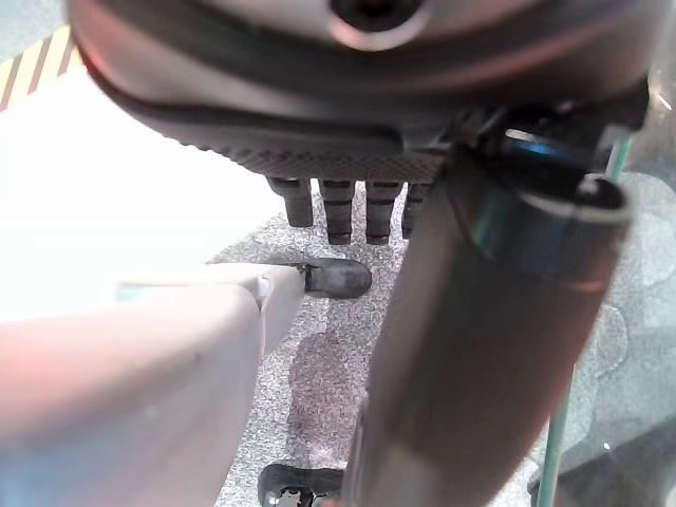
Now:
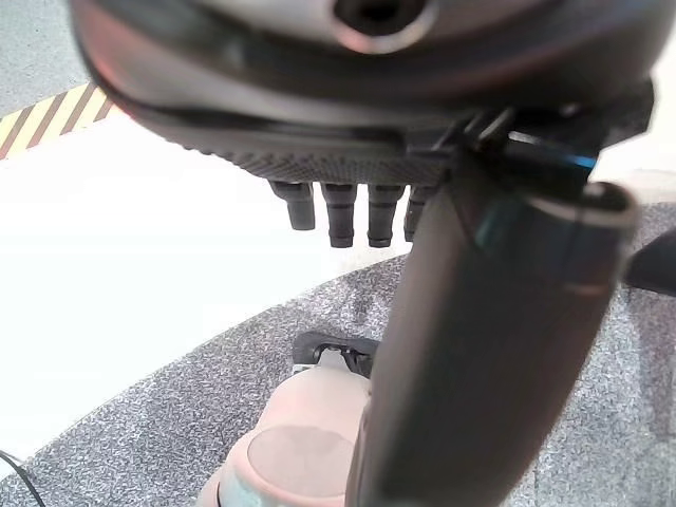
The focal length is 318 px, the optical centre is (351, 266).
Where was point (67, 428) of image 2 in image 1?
hidden
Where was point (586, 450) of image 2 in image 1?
hidden
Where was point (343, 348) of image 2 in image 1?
[298, 264]
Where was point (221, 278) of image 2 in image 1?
[180, 223]
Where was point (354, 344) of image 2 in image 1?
[308, 261]
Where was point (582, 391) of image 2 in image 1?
hidden
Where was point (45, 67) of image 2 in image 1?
out of view
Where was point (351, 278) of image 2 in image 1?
hidden
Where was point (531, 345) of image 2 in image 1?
on the gripper
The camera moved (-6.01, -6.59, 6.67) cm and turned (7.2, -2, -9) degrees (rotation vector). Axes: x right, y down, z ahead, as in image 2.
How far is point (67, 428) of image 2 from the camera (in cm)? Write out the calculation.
Same point in image 1: hidden, so can't triangulate
Depth by eye ~ 45.8 cm
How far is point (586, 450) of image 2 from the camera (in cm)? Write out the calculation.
Same point in image 1: hidden, so can't triangulate
Depth by eye ~ 47.2 cm
